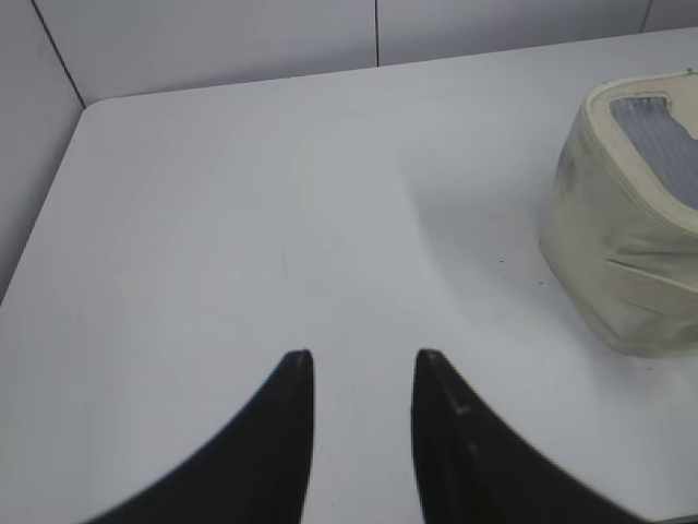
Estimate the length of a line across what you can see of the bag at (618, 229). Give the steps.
Physical span ≈ 19.3 cm
Edge pixels: (618, 81), (618, 350)
Apparent span = 350 - 81 = 269 px
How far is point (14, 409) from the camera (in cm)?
40.0
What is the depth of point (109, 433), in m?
0.382
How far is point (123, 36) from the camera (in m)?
0.669
